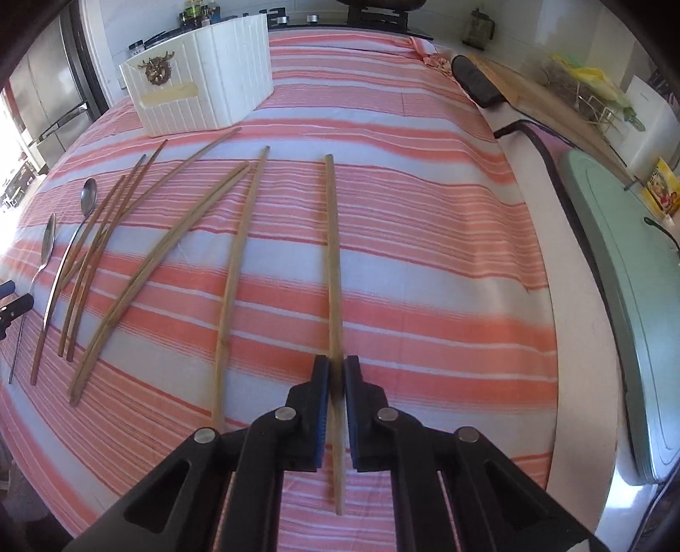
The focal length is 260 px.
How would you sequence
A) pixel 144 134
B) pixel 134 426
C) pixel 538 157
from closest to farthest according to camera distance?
1. pixel 134 426
2. pixel 538 157
3. pixel 144 134

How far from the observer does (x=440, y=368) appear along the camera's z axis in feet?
0.41

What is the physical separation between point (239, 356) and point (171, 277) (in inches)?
2.89

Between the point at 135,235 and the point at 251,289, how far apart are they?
0.12 m

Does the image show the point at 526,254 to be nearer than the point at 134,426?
No

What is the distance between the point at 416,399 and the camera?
118 millimetres

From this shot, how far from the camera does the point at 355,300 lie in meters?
0.14

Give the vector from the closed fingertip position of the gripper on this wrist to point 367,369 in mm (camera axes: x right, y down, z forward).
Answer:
(15, 1, -4)

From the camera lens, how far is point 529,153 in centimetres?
14.9

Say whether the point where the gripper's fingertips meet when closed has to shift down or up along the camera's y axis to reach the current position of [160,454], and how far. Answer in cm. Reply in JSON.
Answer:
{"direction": "down", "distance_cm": 5.2}

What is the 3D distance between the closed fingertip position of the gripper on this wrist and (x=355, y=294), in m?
0.04

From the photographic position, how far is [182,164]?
0.625 feet

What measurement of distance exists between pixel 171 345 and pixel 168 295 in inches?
1.32

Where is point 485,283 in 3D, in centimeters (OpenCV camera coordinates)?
(9.3, -0.7, 14.3)

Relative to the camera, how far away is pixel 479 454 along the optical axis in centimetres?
5.4

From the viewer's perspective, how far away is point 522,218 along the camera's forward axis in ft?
0.54

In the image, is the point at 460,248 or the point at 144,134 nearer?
the point at 460,248

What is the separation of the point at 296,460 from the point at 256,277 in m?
0.11

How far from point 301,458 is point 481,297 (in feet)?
0.43

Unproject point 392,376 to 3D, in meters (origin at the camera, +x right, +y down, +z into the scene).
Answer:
(0.028, 0.041, 0.124)

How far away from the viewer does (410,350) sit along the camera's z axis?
12.9 centimetres

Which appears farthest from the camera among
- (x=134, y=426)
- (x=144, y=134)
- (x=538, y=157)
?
(x=144, y=134)

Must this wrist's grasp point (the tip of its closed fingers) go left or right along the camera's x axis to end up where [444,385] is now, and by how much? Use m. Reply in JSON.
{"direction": "right", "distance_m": 0.055}

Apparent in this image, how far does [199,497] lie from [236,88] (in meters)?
0.31

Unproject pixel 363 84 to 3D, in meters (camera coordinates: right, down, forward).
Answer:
(0.038, -0.291, 0.276)

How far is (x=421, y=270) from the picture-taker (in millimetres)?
149

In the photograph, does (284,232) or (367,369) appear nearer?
(367,369)
